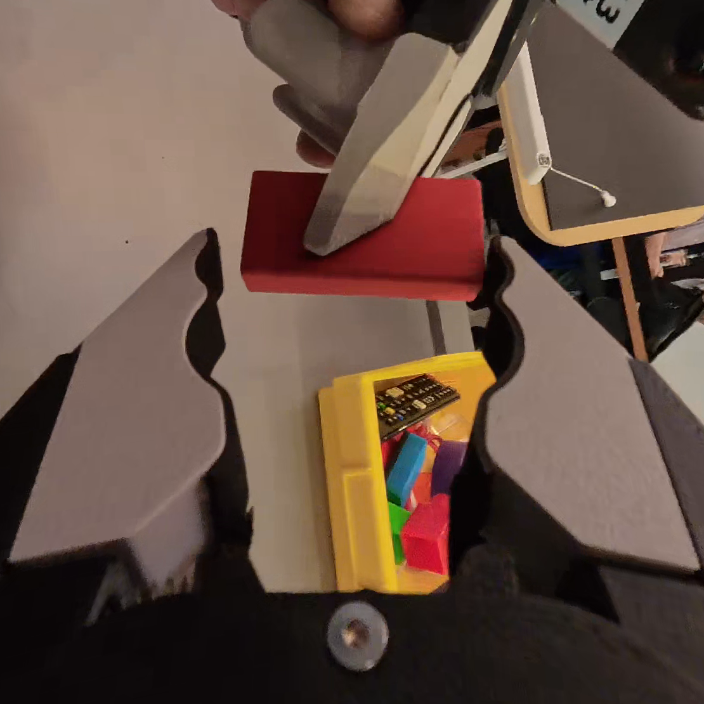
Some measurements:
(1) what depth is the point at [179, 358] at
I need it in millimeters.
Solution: approximately 89 millimeters
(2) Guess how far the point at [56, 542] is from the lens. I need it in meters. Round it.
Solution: approximately 0.07 meters
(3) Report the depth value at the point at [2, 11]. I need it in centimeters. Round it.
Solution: approximately 21 centimeters
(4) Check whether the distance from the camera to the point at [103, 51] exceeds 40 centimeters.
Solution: nope
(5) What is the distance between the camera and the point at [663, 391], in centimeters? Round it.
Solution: approximately 8 centimeters
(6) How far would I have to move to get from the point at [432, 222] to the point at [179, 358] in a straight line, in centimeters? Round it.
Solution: approximately 7 centimeters
